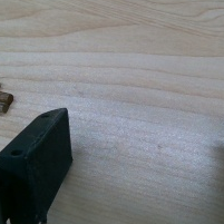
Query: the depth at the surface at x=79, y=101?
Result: ~0.118 meters
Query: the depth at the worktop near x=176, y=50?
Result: ~0.129 meters
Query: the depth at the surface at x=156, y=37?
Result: ~0.135 meters
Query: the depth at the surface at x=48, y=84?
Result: ~0.124 meters
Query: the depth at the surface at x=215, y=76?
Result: ~0.119 meters
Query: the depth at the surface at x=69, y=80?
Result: ~0.124 meters
